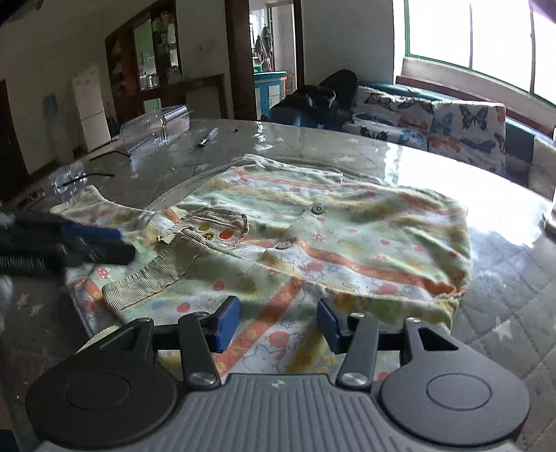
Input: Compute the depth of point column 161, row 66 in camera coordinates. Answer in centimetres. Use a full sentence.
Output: The distance from the camera to point column 161, row 66 is 271.6 centimetres.
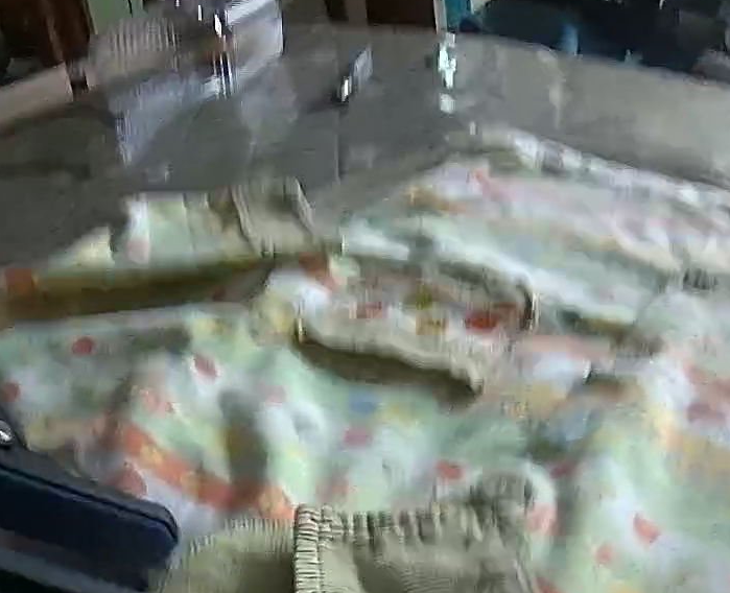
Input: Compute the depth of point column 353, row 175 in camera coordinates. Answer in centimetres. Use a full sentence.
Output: The distance from the camera to point column 353, row 175 is 44.4 centimetres.
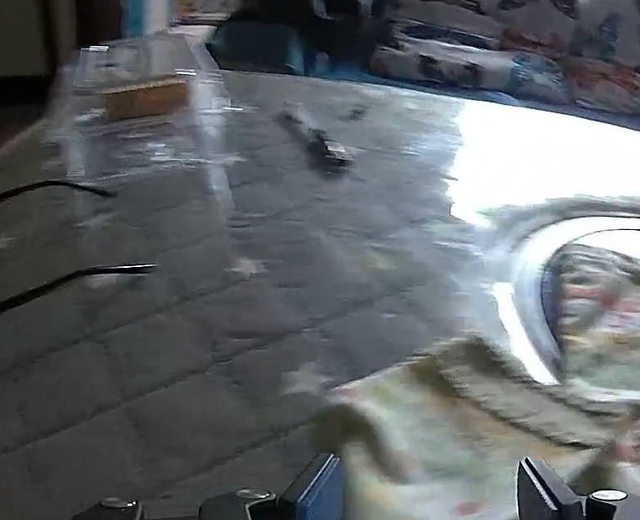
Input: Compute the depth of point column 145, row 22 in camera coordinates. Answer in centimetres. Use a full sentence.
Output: The distance from the camera to point column 145, row 22 is 328.7 centimetres.
